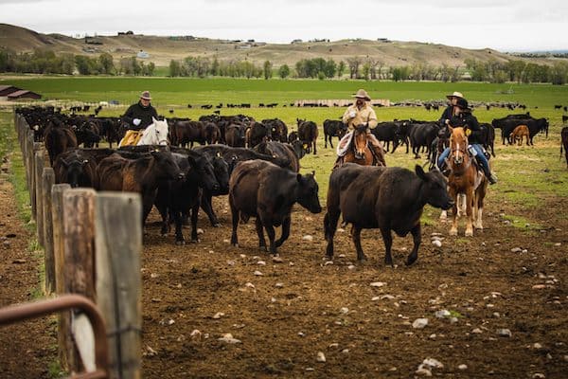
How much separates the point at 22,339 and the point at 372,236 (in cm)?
734

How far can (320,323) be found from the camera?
7.84 meters

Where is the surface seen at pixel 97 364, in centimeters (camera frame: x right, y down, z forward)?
(-85, 80, 338)

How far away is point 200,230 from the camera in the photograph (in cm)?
1366

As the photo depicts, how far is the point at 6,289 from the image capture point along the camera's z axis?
29.3 feet

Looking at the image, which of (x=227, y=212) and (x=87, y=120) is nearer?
(x=227, y=212)

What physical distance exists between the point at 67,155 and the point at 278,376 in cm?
890

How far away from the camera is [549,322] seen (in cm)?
781

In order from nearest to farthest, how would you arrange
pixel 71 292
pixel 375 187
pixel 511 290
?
pixel 71 292, pixel 511 290, pixel 375 187

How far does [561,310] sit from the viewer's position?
8.32 metres

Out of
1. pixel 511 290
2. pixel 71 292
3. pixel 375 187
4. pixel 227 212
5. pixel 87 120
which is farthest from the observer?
pixel 87 120

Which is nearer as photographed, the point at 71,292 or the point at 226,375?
the point at 71,292

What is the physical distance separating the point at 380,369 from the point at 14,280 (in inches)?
202

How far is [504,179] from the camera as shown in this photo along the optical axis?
22094mm

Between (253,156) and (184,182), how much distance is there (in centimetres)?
393

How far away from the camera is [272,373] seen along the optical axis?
6445mm

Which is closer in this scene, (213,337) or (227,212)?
(213,337)

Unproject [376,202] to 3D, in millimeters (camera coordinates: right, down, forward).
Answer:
(1364, 189, 10938)

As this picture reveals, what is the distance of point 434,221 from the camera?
14.9m

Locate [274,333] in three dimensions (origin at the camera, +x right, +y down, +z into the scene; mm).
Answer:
(-101, 1463, 7496)

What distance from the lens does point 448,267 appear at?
1068 centimetres

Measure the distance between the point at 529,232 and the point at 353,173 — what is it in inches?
161

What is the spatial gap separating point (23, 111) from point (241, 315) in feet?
144
